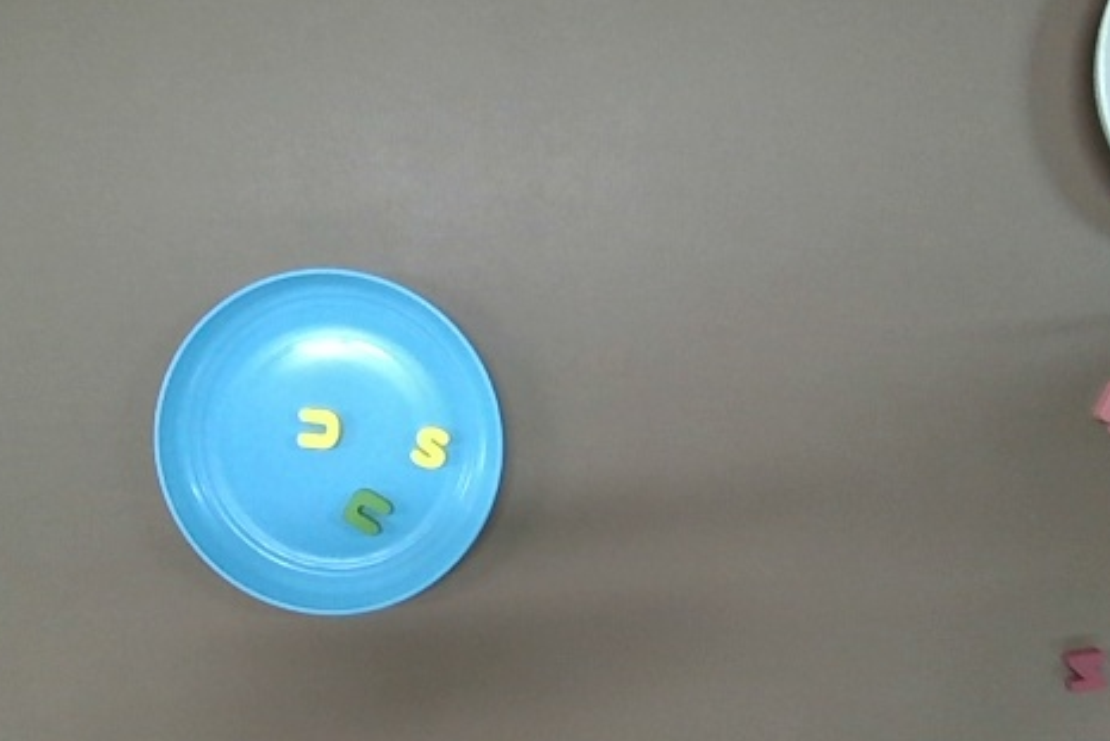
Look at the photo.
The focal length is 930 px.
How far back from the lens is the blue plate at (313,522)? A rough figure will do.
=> Roughly 54 centimeters.
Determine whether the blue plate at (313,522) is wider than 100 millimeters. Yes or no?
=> yes
